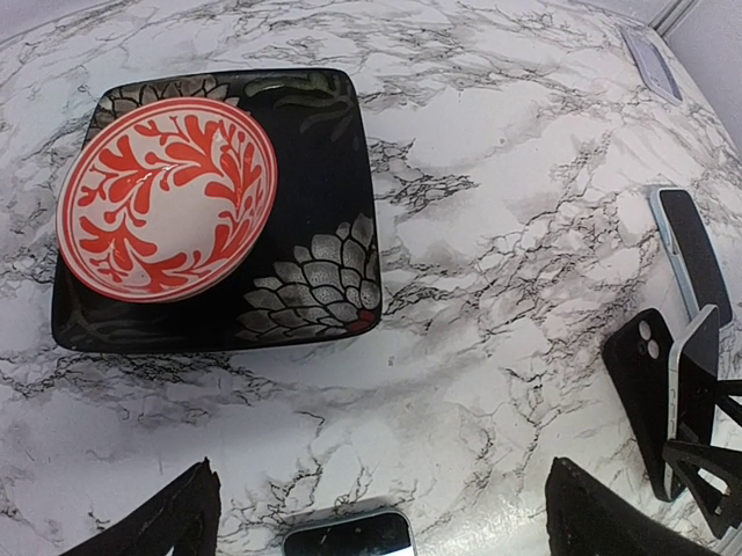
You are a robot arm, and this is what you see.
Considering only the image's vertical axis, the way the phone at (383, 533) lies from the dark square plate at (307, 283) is down.
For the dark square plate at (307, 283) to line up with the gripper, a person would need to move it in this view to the right.
